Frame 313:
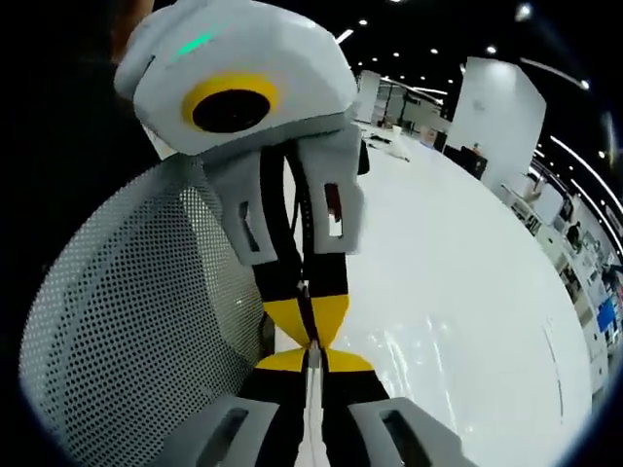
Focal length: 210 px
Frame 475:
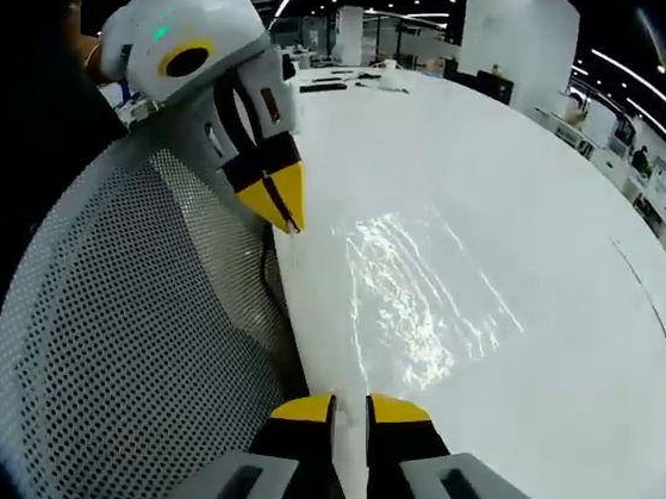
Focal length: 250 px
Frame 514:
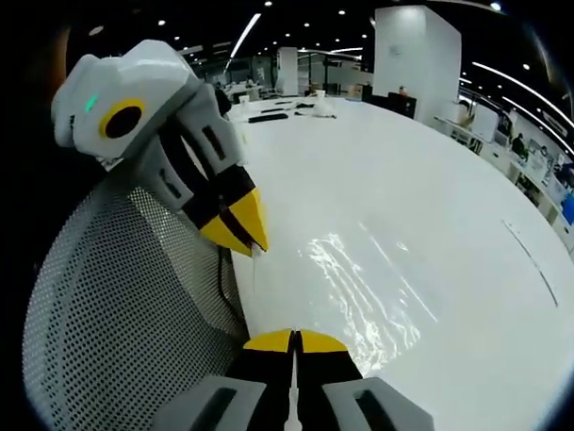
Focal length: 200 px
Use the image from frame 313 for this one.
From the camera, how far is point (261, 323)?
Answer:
approximately 19.3 centimeters
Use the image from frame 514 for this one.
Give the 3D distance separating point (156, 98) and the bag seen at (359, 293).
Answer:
approximately 23.9 centimeters
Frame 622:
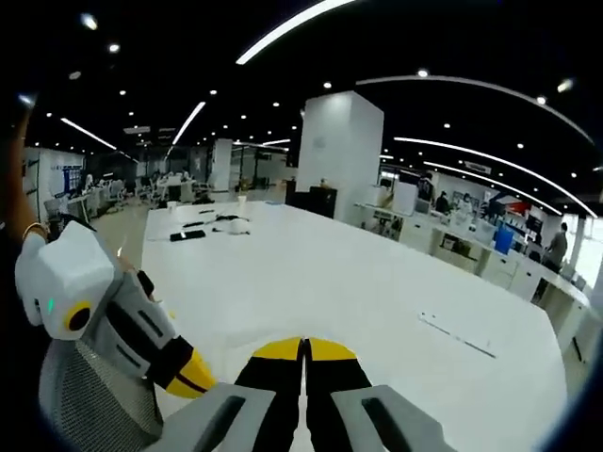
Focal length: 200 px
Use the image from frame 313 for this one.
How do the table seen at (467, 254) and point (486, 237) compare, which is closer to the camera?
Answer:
the table seen at (467, 254)
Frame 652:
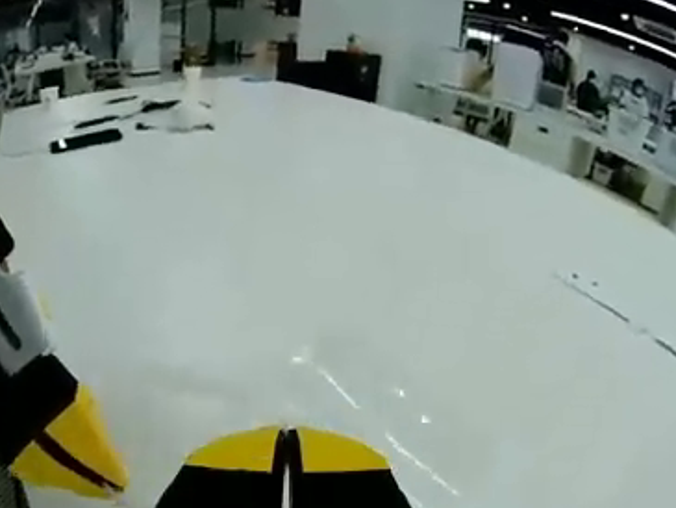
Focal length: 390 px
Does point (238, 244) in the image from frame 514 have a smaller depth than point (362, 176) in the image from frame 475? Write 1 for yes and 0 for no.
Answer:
1
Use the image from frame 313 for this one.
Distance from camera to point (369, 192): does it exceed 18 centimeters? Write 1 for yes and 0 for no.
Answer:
1
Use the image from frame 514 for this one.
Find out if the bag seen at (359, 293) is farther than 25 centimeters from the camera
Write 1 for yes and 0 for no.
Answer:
0
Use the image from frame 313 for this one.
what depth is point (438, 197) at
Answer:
approximately 51.9 centimeters
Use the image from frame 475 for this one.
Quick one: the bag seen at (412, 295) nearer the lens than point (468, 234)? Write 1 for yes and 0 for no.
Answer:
1
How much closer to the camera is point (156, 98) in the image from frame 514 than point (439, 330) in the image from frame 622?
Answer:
29.9 centimeters
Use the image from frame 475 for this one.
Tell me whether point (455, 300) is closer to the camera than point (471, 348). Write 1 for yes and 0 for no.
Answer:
0
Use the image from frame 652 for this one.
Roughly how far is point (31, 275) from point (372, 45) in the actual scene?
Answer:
approximately 263.7 centimeters
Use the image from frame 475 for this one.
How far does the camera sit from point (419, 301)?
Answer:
approximately 19.5 centimeters
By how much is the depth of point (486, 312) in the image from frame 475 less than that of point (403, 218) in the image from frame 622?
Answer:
196.2 centimeters
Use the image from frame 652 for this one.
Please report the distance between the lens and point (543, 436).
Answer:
approximately 25.5 centimeters
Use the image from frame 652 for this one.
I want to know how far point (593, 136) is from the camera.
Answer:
approximately 193.4 centimeters
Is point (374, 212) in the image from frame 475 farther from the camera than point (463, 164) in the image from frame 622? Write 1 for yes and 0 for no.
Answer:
0
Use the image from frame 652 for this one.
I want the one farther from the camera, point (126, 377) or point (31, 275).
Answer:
point (31, 275)
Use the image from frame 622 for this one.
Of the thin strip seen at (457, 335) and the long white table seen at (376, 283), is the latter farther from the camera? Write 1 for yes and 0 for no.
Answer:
1
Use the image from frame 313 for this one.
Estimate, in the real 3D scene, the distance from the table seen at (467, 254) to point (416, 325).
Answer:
approximately 24.7 centimeters
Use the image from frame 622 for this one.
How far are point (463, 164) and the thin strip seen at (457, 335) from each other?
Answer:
approximately 648.9 centimeters
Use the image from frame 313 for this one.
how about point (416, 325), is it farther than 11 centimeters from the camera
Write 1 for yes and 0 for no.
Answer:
1
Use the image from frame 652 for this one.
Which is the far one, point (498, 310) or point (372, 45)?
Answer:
point (372, 45)
